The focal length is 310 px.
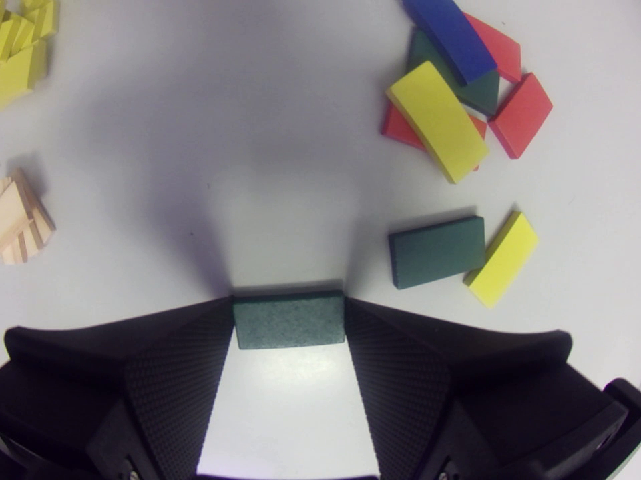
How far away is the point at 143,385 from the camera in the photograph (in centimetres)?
5.2

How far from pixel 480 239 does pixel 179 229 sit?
0.12 m

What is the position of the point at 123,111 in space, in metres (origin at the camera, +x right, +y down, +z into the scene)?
(-0.075, -0.049, 0.092)

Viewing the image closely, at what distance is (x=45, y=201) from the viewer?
94mm

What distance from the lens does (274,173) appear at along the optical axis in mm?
105

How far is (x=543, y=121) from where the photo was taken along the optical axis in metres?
0.11

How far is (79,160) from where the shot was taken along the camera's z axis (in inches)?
3.66

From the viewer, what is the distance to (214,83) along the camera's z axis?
95 mm

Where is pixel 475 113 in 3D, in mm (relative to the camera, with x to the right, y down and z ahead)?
(66, -51, 108)

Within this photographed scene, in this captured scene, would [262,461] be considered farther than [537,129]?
Yes

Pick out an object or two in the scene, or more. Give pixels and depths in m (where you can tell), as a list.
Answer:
- pale bricks (14,220)
- green brick (277,324): 0.128 m

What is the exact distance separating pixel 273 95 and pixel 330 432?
157 millimetres

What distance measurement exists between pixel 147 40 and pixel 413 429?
16.1cm

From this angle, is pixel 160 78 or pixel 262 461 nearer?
pixel 160 78

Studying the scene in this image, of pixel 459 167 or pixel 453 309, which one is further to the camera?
pixel 453 309

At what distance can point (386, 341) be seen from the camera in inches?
3.62

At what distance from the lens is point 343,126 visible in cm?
10.4
